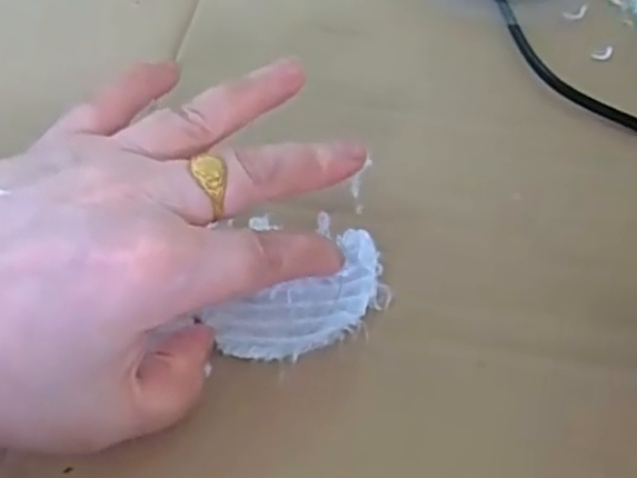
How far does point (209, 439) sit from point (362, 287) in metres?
0.07

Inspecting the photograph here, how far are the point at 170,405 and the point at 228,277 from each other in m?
0.04

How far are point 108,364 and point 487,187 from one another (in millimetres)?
155

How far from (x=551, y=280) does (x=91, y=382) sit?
15.4cm

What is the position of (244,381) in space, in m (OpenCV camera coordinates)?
(-0.024, 0.046, 0.260)

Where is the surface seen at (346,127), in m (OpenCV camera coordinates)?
(0.011, -0.045, 0.317)

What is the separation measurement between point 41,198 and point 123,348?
1.86 inches

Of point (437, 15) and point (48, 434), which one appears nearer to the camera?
point (48, 434)

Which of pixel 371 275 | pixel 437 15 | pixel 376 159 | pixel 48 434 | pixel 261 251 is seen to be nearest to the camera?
pixel 48 434

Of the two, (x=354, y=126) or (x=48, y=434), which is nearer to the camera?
(x=48, y=434)

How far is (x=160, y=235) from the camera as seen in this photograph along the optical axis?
221mm

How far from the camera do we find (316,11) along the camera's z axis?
35.8cm

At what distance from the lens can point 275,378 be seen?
0.852 feet

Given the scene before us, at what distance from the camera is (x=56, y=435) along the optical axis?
0.22 meters

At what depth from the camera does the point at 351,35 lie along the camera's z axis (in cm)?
35.0

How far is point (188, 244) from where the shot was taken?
22.4 centimetres

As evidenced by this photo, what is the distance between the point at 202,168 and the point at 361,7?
0.501 feet

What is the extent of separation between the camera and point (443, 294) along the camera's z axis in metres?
0.27

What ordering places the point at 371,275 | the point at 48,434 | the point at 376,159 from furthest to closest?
the point at 376,159 > the point at 371,275 > the point at 48,434

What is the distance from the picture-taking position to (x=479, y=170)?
303 millimetres

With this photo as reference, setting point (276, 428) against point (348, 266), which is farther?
point (348, 266)

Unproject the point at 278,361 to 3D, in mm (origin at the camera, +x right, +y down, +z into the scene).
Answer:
(-13, 41, 264)

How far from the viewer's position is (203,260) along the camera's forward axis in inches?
8.93
